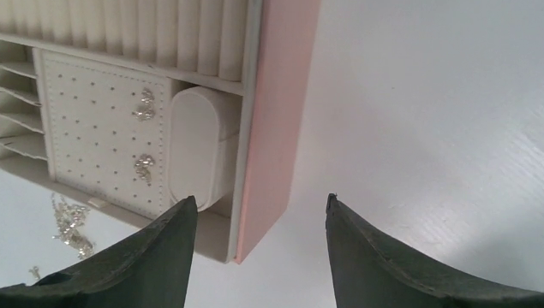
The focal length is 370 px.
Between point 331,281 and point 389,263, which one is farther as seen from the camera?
point 331,281

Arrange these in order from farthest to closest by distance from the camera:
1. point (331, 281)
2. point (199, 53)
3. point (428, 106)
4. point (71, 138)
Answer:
point (331, 281) > point (71, 138) > point (428, 106) > point (199, 53)

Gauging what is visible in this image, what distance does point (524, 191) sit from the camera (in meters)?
0.22

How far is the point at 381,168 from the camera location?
0.808 ft

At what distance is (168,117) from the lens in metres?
0.21

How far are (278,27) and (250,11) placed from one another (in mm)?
18

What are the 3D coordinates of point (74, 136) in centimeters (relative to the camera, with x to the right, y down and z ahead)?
(-13.3, -1.2, 24.6)

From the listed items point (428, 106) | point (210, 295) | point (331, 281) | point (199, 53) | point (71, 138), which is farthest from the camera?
point (210, 295)

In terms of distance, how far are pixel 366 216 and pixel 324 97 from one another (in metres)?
0.09

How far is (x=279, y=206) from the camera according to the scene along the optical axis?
0.26m

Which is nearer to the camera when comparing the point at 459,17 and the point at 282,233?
the point at 459,17

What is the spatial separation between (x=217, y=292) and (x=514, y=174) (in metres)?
0.26

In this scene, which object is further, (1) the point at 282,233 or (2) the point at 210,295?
(2) the point at 210,295

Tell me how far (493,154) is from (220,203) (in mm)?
165

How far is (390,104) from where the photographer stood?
231 mm

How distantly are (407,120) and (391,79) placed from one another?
0.087 feet

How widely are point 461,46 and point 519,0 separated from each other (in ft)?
0.11

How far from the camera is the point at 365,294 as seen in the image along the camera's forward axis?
0.305 feet

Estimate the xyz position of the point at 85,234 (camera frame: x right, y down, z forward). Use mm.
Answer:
(-209, 91, 405)

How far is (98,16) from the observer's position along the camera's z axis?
21.3 cm

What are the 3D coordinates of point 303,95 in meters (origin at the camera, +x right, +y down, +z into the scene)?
(0.021, -0.039, 0.248)

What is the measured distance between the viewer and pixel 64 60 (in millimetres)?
229

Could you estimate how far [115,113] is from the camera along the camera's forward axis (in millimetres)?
224
